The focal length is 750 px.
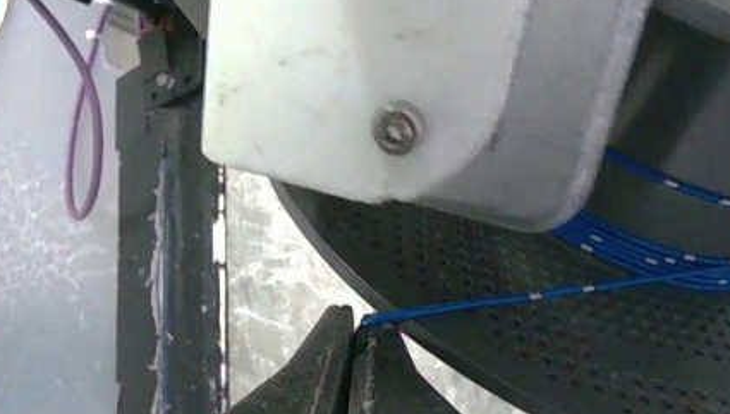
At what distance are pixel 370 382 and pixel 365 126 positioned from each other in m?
0.038

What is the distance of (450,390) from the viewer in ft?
1.273

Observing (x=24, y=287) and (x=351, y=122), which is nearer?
(x=351, y=122)

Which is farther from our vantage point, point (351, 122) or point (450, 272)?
point (450, 272)

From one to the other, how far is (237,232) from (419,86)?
448 mm

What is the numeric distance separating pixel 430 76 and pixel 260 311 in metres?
0.425

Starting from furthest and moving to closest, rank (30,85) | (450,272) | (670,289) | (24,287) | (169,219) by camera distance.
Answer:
(30,85) > (24,287) > (169,219) > (670,289) > (450,272)

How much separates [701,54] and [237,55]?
108mm

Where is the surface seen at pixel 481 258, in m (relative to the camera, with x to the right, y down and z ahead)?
(0.026, 0.012, 0.167)

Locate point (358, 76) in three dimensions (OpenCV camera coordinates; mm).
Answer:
(-1, -13, 78)

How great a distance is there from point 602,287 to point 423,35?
11.9 cm

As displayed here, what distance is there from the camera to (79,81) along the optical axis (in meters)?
0.681

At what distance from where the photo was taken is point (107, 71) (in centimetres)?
65.4

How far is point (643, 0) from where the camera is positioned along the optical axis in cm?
7.1

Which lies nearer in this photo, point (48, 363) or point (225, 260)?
point (225, 260)

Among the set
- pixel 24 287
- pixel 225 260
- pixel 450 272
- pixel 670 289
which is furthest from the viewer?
pixel 24 287

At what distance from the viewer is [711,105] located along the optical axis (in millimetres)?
154

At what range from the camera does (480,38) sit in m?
0.073

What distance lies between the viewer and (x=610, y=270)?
0.182 m

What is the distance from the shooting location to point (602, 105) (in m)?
0.076

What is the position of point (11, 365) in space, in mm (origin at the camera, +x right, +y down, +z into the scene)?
(-313, 140, 662)

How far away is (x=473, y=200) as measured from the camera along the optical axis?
8.2cm
